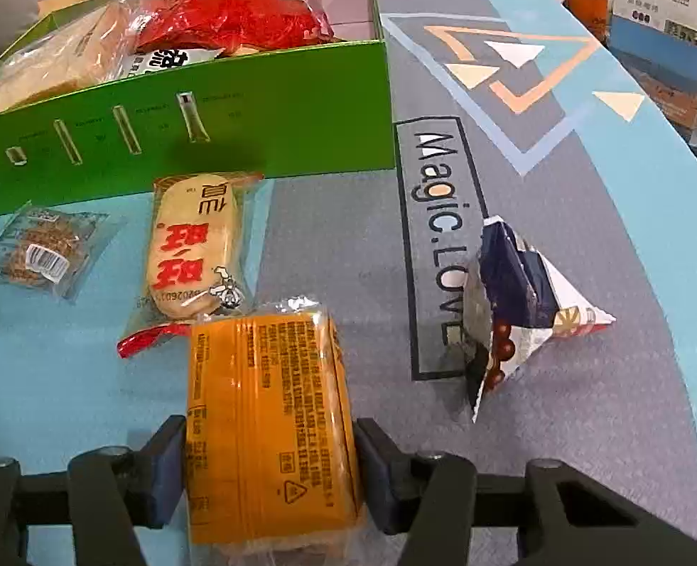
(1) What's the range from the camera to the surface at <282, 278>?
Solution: about 0.214 metres
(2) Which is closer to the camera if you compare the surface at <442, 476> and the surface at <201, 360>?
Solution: the surface at <442, 476>
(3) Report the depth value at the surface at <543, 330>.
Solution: about 0.150 metres
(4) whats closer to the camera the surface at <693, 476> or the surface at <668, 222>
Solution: the surface at <693, 476>
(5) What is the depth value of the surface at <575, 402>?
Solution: about 0.163 metres
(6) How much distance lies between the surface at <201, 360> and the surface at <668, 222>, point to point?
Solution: about 0.211 metres
